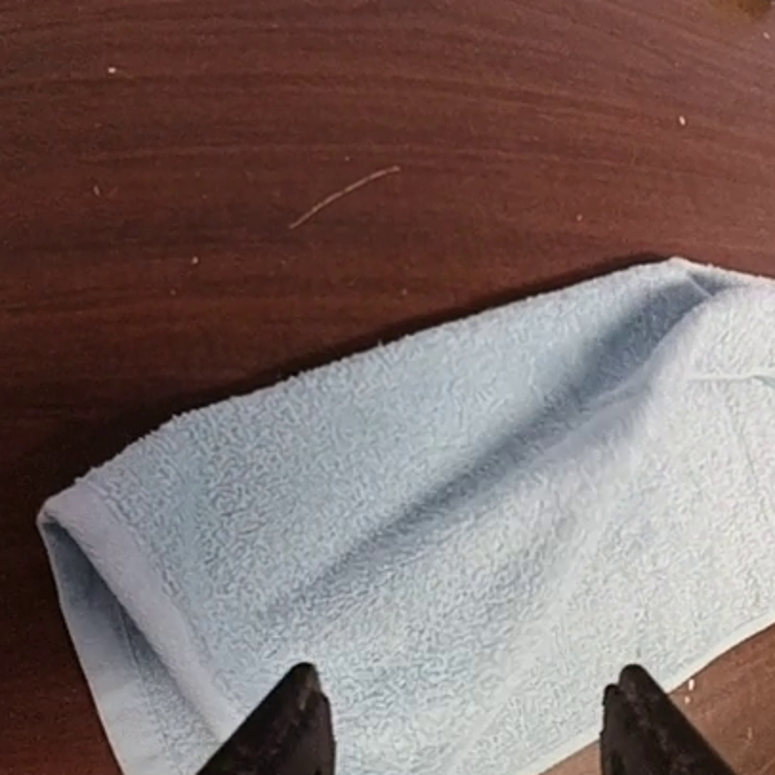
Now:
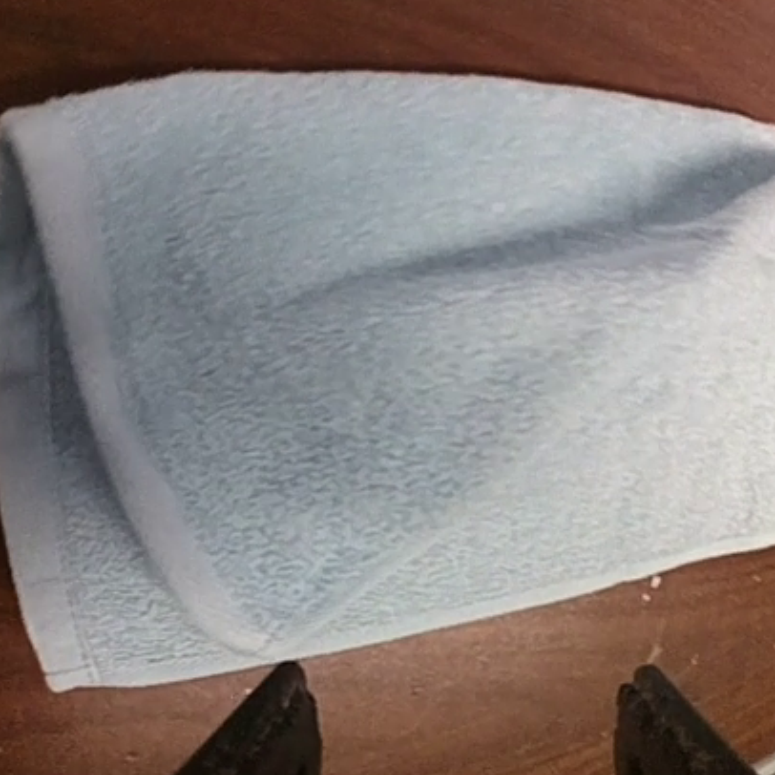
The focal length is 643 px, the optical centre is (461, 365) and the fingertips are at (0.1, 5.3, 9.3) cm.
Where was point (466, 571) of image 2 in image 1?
[525, 736]
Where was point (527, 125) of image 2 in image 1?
[464, 363]
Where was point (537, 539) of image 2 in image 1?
[576, 690]
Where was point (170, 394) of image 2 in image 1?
[250, 679]
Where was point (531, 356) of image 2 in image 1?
[523, 556]
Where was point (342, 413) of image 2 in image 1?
[387, 651]
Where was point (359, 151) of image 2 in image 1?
[336, 441]
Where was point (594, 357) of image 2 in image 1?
[574, 538]
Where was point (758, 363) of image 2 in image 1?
[723, 470]
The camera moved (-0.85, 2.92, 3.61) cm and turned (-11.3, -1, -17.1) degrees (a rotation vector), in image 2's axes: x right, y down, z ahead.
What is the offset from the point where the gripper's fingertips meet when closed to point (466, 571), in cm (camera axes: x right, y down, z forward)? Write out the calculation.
Match in image 1: (525, 736)
Lens distortion: too large to triangulate
Depth ~ 18.8 cm
Right of the camera ~ 0.2 cm
Down from the camera ~ 6.2 cm
Offset = (right, down, depth) - fingertips = (0.2, 6.2, 18.8) - (0.1, 5.3, 9.3) = (0.1, 0.9, 9.5) cm
Would the fingertips close on that exact spot? no
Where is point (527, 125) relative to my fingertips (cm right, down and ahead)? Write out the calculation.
Match in image 1: (464, 363)
Lens distortion: too large to triangulate
Depth ~ 18.6 cm
Right of the camera ~ 2.0 cm
Down from the camera ~ -7.3 cm
Offset = (right, down, depth) - fingertips = (2.0, -7.3, 18.6) - (0.1, 5.3, 9.3) = (1.9, -12.6, 9.3) cm
Would the fingertips close on that exact spot? no
